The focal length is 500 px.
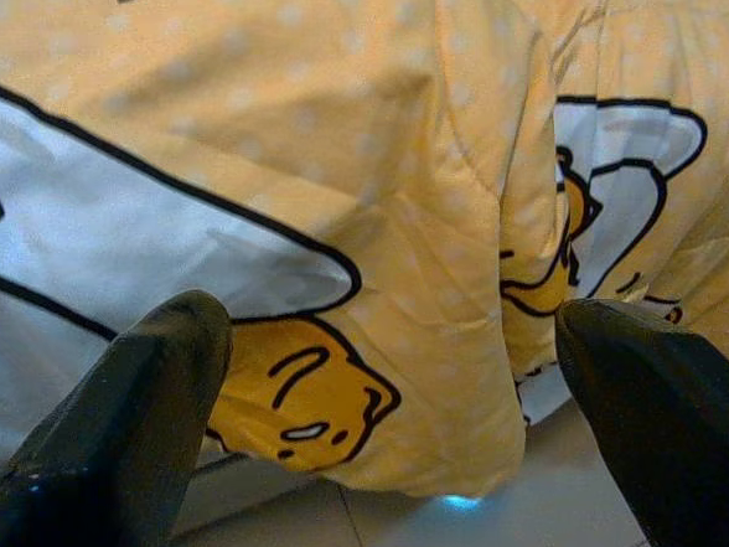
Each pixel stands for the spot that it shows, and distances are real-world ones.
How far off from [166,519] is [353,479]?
30.2cm

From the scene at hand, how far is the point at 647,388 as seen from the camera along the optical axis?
0.244 ft

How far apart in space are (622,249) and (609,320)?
338 millimetres

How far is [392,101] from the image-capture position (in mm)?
230

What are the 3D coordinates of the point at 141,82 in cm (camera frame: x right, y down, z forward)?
(-9.9, -8.4, 21.9)

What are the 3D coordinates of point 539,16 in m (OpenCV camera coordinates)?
(0.113, -0.165, 0.324)

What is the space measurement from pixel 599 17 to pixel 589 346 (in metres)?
0.331

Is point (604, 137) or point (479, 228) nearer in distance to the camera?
point (479, 228)

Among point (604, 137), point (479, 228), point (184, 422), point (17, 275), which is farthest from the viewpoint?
point (604, 137)

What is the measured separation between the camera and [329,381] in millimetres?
312

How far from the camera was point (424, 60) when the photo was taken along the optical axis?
0.230 metres

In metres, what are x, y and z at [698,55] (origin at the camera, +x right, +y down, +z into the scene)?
(0.239, -0.156, 0.362)

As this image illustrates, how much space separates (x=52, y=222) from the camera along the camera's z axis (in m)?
0.210

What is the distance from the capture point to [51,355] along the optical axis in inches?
8.85

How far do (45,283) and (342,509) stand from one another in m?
0.615

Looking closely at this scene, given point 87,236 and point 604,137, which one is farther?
point 604,137

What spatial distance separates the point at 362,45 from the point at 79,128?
0.426ft

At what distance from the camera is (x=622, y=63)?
336mm

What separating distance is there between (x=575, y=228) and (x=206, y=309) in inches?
11.97

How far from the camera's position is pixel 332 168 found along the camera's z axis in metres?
0.237

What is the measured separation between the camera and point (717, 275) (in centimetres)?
55.2

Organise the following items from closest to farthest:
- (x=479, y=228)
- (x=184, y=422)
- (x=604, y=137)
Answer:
1. (x=184, y=422)
2. (x=479, y=228)
3. (x=604, y=137)

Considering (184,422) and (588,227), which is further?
(588,227)
